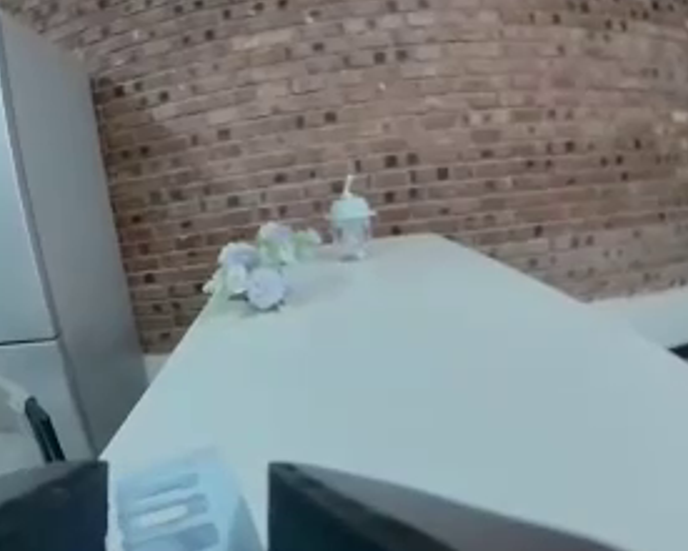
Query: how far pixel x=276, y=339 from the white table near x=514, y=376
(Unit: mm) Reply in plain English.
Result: 301 mm or so.
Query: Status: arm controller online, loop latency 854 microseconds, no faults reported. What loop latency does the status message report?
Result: 854 microseconds
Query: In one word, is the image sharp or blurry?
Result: Blurry
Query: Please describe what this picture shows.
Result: The picture shows a white table bearing pale flowers, a cup with a straw and a light-blue slotted object near the gripper, with a brick wall behind and a tall grey cabinet-like unit to the left.
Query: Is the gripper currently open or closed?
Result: The gripper is open.
